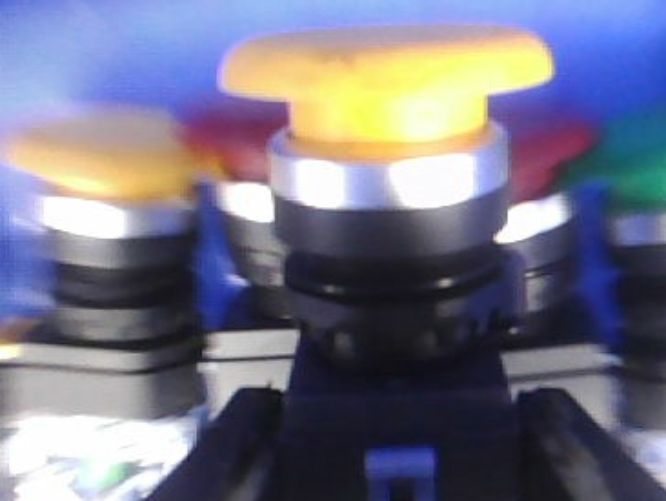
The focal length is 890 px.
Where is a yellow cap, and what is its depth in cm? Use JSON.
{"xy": [372, 92], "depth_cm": 9.8}
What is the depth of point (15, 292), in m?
0.190
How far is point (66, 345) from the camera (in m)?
0.161
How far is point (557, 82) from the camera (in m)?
0.175
